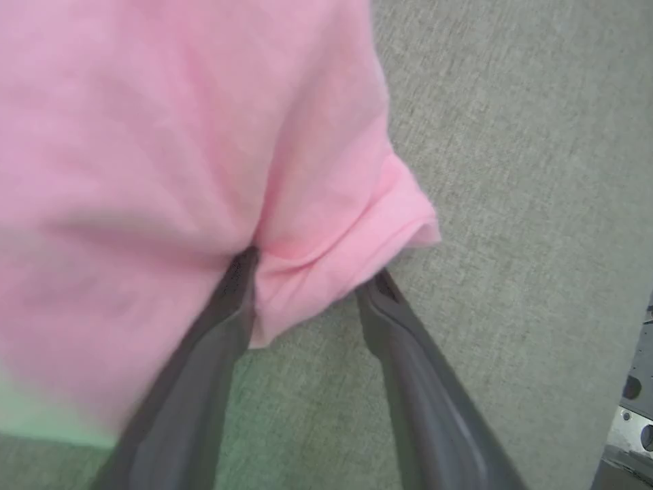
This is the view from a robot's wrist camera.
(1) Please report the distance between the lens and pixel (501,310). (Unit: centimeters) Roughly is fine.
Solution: 11 centimeters
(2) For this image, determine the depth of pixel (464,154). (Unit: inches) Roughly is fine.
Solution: 4 inches
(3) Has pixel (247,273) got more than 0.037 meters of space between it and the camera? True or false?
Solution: true
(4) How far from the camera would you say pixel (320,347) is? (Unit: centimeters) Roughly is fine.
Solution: 10 centimeters
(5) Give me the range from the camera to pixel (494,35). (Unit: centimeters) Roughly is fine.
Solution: 12 centimeters
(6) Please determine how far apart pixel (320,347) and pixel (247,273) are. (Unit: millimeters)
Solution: 31 millimeters
